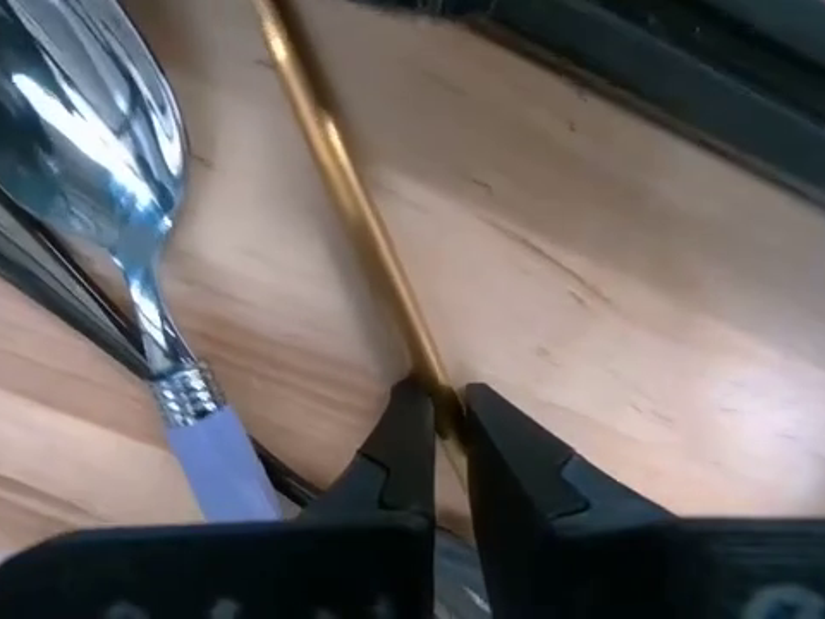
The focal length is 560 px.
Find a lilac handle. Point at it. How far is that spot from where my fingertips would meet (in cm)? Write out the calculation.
Where the fingertips would meet: at (461, 403), depth ~ 10.9 cm
Lilac handle: at (212, 446), depth ~ 10.4 cm
Ahead = object depth - fingertip depth = 10.4 - 10.9 = -0.5 cm
Right of the fingertips ~ -4.7 cm
Down from the fingertips ~ 0.7 cm
Straight-line distance = sqrt(ahead**2 + right**2 + down**2) = sqrt((-0.5)**2 + (-4.7)**2 + 0.7**2) = 4.8 cm
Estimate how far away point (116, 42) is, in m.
0.084
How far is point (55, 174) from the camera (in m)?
0.090
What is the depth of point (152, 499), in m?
0.121
